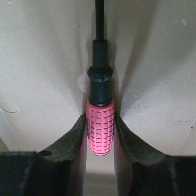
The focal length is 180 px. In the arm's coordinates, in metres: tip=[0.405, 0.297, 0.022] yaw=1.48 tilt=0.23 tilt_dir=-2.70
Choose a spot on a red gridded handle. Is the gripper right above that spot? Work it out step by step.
Red gridded handle: at (100, 127)
Spot straight below the gripper: (101, 118)
Error right in the picture ≈ 0.002 m
Error up in the picture ≈ 0.009 m, after correcting for the viewing angle (in raw pixels, the point is below the landing spot)
Picture right, in the arm's axes = (cos(yaw), sin(yaw)) = (cos(1.48), sin(1.48)) = (0.091, 0.996)
Picture up, in the arm's axes = (-sin(yaw), cos(yaw)) = (-0.996, 0.091)
Move = error right * picture right + error up * picture up = 0.002 * (0.091, 0.996) + 0.009 * (-0.996, 0.091) = (-0.009, 0.003) m
Goal = tip + move = (0.405, 0.297) + (-0.009, 0.003) = (0.396, 0.300) m
Length of the move = sqrt((-0.009)^2 + 0.003^2) = 0.009 m
Lined up (within 0.02 m)? 0.009 < 0.02, so yes
